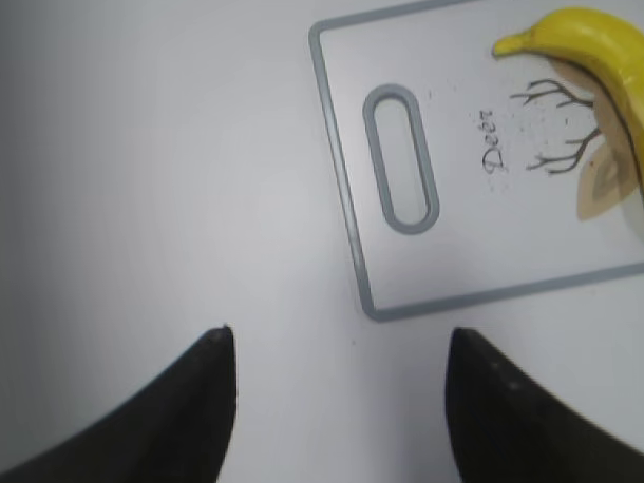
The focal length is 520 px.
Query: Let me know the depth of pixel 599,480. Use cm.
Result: 6.9 cm.
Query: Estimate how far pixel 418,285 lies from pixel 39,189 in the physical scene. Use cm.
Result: 28.5 cm.
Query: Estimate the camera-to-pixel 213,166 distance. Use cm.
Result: 38.1 cm.
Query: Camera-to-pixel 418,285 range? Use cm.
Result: 36.7 cm.
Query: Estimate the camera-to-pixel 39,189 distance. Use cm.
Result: 38.7 cm.
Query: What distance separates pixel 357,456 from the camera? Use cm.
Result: 37.3 cm.
